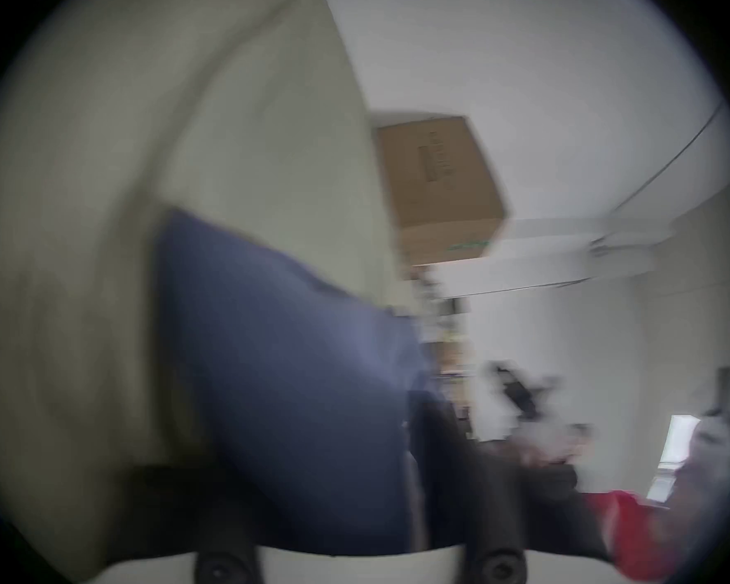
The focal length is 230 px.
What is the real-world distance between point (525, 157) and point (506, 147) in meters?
0.205

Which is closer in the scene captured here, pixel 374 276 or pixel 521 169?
pixel 374 276

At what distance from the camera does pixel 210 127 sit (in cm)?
7.3

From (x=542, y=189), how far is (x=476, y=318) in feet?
6.353

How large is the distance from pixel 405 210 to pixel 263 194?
87.5 cm

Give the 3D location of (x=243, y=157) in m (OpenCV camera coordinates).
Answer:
(-0.062, -0.070, 0.098)

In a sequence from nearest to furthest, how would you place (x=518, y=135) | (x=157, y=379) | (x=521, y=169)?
1. (x=157, y=379)
2. (x=518, y=135)
3. (x=521, y=169)

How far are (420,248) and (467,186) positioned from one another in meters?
0.379

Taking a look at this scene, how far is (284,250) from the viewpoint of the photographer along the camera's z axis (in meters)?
0.133

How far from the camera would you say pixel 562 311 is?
266.4 centimetres

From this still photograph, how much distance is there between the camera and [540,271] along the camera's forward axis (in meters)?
2.688

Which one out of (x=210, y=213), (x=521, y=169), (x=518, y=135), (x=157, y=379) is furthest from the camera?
(x=521, y=169)

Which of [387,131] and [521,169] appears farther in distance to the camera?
[521,169]

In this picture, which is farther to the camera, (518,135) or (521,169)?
(521,169)

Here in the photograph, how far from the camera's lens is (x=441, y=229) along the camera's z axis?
36.37 inches

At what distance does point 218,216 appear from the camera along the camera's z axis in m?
0.082

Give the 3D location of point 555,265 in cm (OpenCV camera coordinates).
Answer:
(274.7, -39.4, 264.1)

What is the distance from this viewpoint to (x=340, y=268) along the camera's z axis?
24.4cm

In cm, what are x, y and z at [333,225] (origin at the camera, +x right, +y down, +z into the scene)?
(-3.3, -6.9, 23.6)

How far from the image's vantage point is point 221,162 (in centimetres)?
8.2

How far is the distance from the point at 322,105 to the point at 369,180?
37.1cm

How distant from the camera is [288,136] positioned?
0.492 feet

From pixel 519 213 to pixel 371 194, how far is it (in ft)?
6.627
